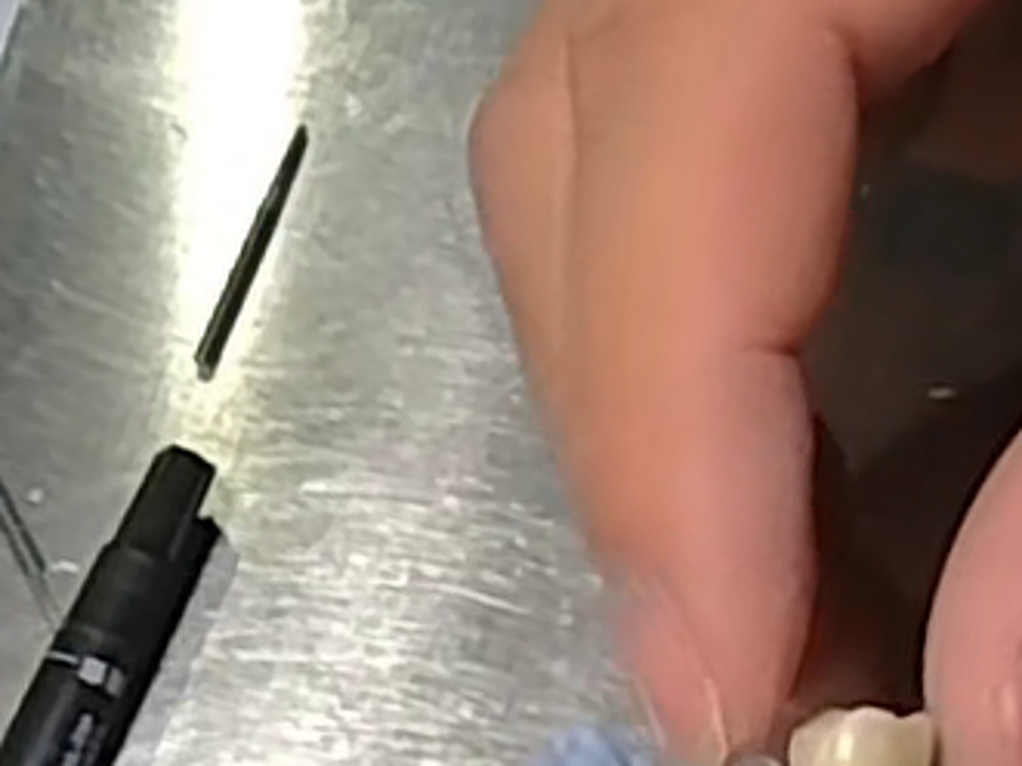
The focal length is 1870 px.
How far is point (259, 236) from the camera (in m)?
0.236
